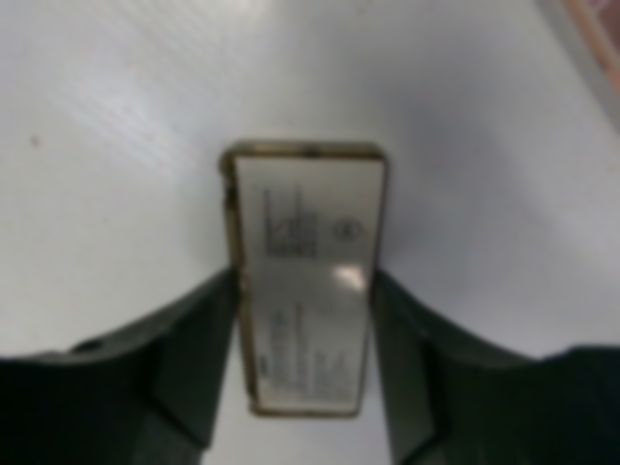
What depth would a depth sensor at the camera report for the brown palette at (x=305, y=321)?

5.8 inches

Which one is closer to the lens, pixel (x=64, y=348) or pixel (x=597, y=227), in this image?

pixel (x=597, y=227)

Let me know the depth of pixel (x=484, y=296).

6.1 inches

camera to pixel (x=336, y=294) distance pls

5.5 inches

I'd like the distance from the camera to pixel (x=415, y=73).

4.4 inches

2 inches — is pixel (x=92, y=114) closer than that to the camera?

nope

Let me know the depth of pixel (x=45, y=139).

4.8 inches

